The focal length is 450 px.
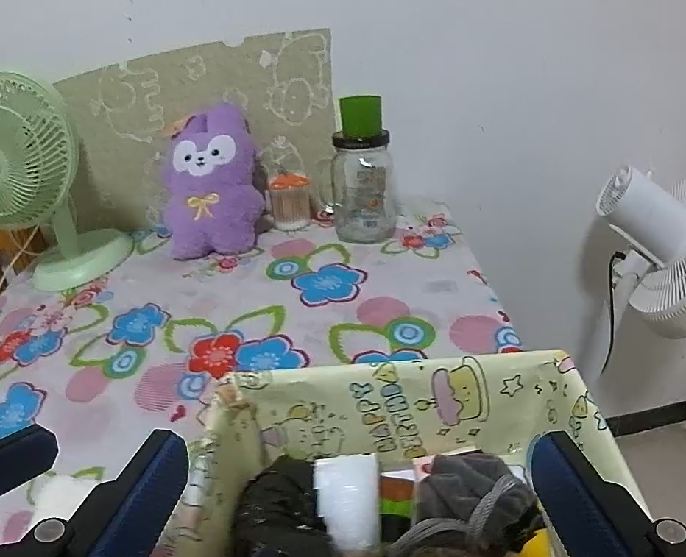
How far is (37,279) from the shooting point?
1.880ft

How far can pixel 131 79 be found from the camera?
1.972 feet

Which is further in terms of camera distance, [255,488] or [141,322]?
[141,322]

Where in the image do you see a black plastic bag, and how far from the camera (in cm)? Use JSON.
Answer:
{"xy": [282, 513], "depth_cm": 19.5}

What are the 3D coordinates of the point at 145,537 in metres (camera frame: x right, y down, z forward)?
(-0.043, 0.054, 0.078)

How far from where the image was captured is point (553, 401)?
0.758 feet

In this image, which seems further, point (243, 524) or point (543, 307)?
point (543, 307)

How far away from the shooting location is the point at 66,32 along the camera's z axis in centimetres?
54.8

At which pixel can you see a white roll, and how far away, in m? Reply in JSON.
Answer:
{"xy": [348, 506], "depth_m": 0.211}

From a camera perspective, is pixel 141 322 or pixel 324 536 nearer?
pixel 324 536

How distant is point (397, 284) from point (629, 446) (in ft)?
3.470

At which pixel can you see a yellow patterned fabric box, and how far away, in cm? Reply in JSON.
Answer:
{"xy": [422, 403], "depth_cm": 24.1}

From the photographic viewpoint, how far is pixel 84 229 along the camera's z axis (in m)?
0.717

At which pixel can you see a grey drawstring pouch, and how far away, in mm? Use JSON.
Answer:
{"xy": [473, 499], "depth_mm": 181}

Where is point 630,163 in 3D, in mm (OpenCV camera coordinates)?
(507, -214, 673)

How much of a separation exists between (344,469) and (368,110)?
0.420 metres

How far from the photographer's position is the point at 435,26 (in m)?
0.580

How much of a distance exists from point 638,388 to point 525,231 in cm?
64.3

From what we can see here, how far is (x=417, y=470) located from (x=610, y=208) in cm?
52.6

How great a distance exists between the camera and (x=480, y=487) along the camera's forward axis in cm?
18.6

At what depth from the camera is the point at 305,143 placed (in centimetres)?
66.9
